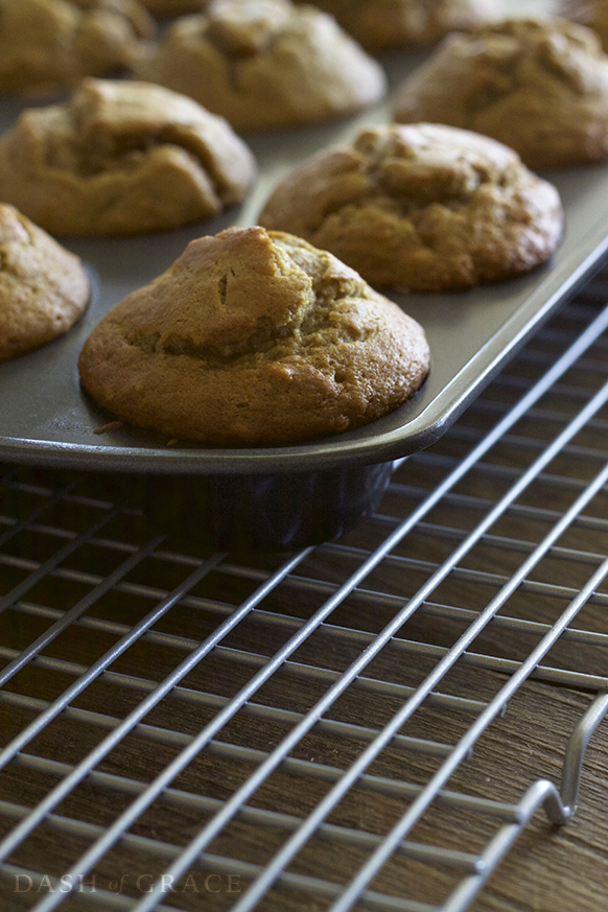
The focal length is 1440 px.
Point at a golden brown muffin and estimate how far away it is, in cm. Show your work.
Pixel: (255, 346)
Edge pixels: (83, 352), (424, 340)
Size in the image = sqrt((424 - 83)^2 + (352 - 340)^2) = 341 px
Real size ≈ 7.9 cm
Distance from the camera = focal length * real size / size in the image = 1440 * 7.9 / 341 = 33.4 cm
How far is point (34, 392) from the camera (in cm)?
34.7
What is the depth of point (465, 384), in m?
0.340
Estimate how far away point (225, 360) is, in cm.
33.4
